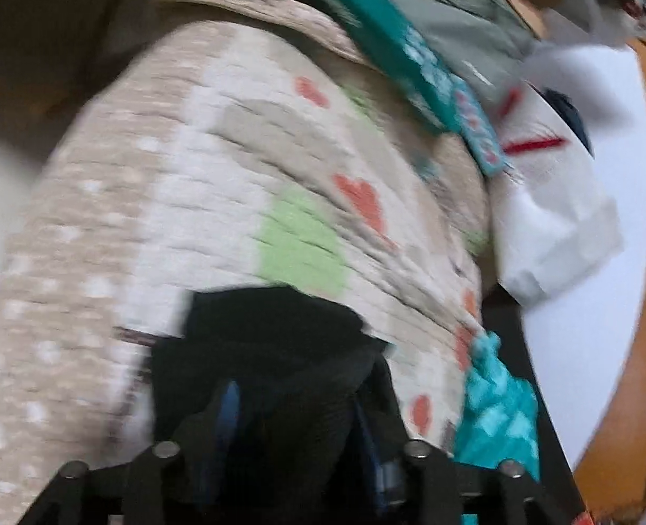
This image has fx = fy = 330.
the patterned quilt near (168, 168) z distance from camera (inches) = 6.5
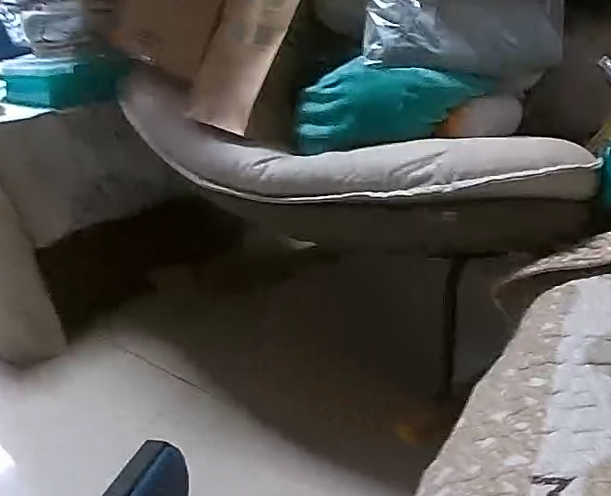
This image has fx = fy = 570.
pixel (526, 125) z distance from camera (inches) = 32.0
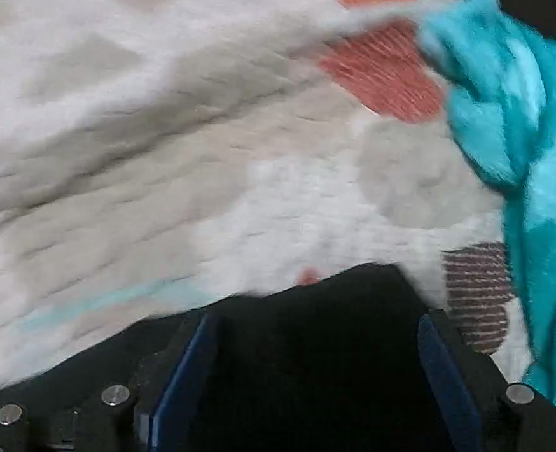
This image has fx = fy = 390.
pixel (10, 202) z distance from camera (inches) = 5.9
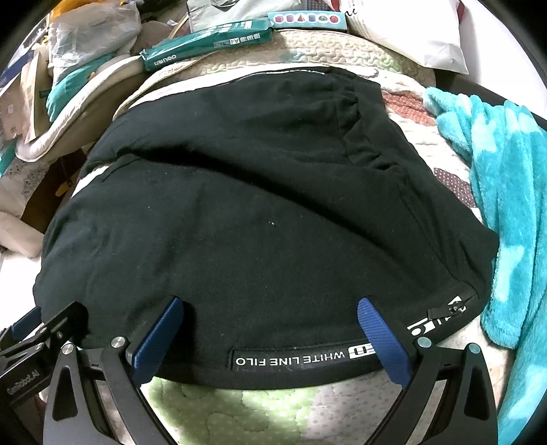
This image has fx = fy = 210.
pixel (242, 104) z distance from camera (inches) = 7.6
